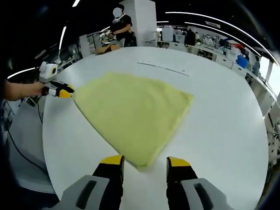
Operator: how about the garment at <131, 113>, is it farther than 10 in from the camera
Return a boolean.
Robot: false
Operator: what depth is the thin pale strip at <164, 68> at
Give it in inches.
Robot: 14.6
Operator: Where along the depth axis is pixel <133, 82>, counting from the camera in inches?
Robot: 11.4
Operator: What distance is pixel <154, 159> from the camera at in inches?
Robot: 5.3
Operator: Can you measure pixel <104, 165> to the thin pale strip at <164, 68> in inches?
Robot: 16.1
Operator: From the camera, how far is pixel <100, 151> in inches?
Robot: 5.8
